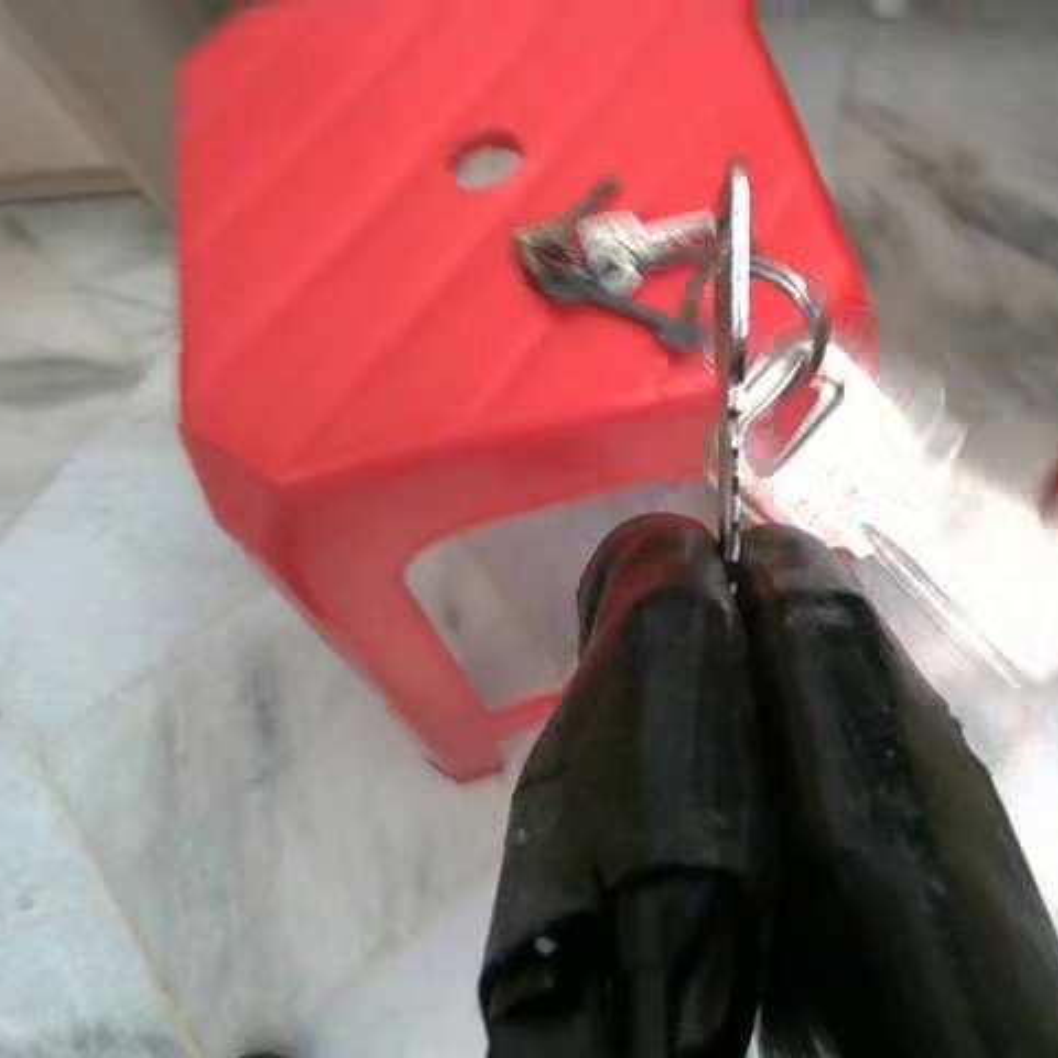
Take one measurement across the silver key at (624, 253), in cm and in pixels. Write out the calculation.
Physical span ≈ 4.1 cm
Opposite edges: (585, 253), (695, 253)
Span in the image = 695 - 585 = 110 px
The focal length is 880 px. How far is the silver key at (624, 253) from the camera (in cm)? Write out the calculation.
Depth = focal length × physical span / span in the image = 880 × 4.1 / 110 = 32.8 cm
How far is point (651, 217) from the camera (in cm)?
34.0
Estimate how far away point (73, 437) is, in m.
0.854
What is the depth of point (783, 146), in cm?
35.2
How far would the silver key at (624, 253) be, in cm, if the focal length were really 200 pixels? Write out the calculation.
Depth = focal length × physical span / span in the image = 200 × 4.1 / 110 = 7.5 cm
